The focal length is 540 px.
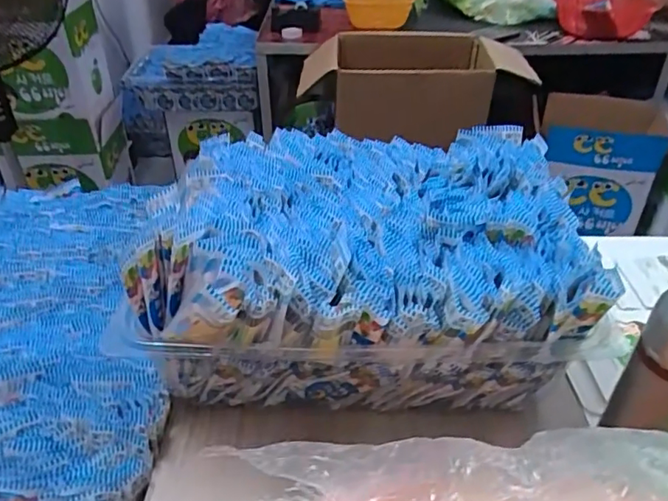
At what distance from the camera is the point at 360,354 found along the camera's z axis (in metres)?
0.473

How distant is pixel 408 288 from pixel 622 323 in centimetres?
33.9

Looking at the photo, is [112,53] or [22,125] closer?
[22,125]

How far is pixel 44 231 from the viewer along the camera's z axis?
2.569 feet

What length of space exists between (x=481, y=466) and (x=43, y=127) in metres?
1.488

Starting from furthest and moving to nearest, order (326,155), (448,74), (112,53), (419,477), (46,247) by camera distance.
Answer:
1. (112,53)
2. (448,74)
3. (46,247)
4. (326,155)
5. (419,477)

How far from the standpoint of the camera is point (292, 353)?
46.9 centimetres

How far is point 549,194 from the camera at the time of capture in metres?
0.574

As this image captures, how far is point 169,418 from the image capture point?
0.554m

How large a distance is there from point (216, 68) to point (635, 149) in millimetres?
1174

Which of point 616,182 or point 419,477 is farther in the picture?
point 616,182

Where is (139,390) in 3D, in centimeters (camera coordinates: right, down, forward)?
(-19.6, 14.1, 55.4)

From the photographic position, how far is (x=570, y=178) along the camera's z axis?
1.463 meters

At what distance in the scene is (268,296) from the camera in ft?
1.455

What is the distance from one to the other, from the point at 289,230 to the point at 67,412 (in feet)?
0.930

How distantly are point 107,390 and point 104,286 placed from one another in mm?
183

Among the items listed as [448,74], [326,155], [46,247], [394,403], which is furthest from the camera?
[448,74]

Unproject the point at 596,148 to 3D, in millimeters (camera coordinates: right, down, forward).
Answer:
(674, -263, 1389)

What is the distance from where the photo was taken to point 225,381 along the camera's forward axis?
52.9 cm

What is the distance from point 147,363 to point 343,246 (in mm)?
246

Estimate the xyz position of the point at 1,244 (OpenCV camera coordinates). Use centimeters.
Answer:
(-46.6, -0.8, 76.0)

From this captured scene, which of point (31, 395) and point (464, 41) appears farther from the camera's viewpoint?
point (464, 41)

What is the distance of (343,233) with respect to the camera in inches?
20.19
